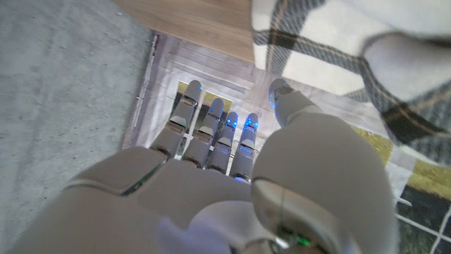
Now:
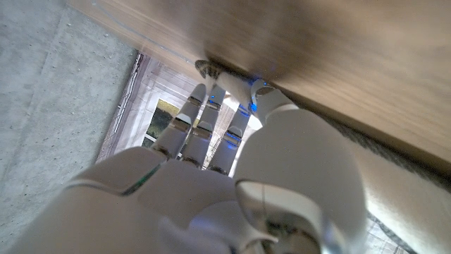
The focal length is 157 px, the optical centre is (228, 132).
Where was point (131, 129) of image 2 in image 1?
[151, 121]
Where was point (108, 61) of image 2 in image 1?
[124, 45]
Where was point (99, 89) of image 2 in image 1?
[115, 78]
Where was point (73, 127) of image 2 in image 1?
[91, 122]
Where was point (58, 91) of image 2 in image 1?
[71, 77]
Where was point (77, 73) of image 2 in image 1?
[90, 57]
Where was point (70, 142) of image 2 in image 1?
[89, 139]
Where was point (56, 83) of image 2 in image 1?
[67, 67]
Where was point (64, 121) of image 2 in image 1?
[81, 114]
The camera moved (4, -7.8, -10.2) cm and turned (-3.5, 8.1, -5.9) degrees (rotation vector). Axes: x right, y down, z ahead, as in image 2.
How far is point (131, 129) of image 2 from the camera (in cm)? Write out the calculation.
Same point in image 1: (151, 121)
Lens distortion: small
Without the rotation = (151, 121) rotated by (3.5, -8.1, 5.9) degrees = (123, 100)
Parallax in y = 100 - 129 = -29 px
Pixels from centre = 100 - 132 = -32 px
Depth = (focal length * move down - pixels from centre * move ahead) / parallax = (157 * (-7.8) - (-32) * (-10.2)) / (-29) = (-1224.6 - 326.4) / (-29) = -1551 / (-29) = 53.5 cm
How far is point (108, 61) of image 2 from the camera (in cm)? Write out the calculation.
Same point in image 1: (124, 45)
Lens distortion: small, but non-square pixels can throw off triangulation
Estimated depth ≈ 47.0 cm
